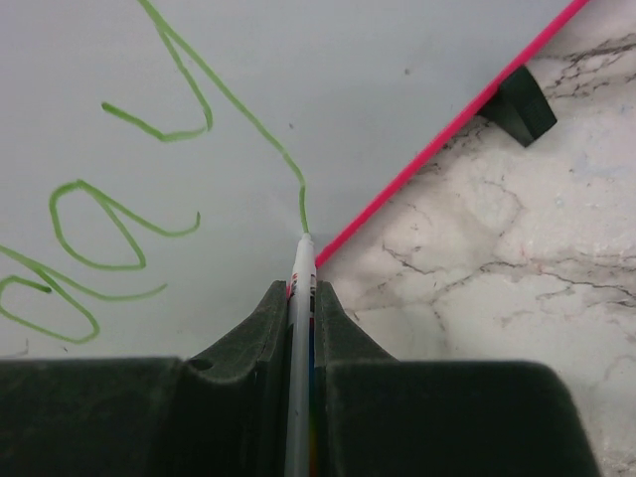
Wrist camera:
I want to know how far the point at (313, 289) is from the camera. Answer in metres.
0.134 metres.
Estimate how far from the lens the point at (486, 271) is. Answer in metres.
0.188 metres.
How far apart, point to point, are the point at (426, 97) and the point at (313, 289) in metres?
0.099 metres.
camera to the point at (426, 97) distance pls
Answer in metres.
0.169 metres.
